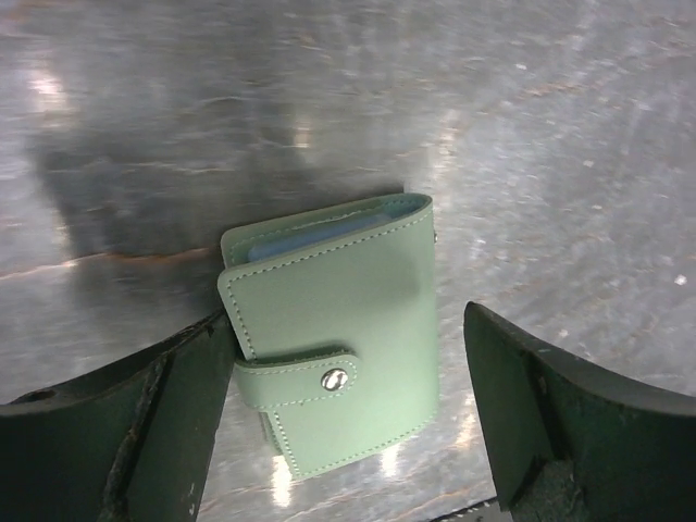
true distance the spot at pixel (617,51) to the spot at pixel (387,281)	14.1 centimetres.
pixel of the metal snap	(334,377)
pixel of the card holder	(336,326)
